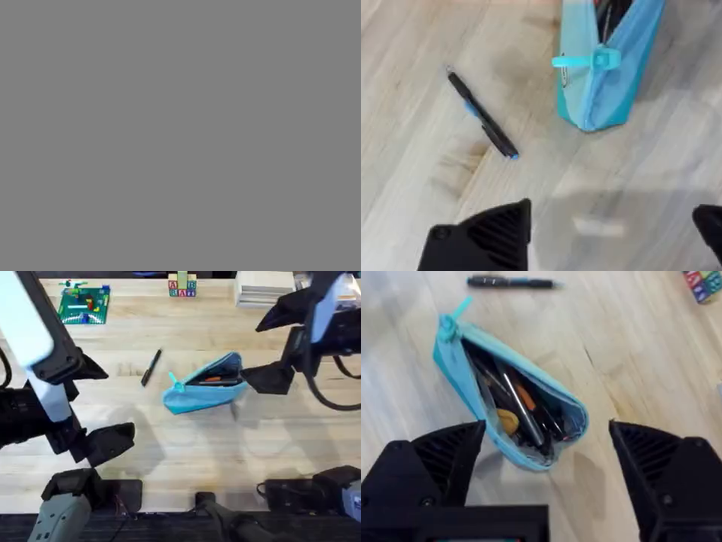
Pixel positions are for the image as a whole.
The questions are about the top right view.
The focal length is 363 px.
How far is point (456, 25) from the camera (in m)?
0.448
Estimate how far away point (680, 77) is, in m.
0.391
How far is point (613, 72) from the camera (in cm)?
33.9
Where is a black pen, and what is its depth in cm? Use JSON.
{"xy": [481, 113], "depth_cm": 42.4}
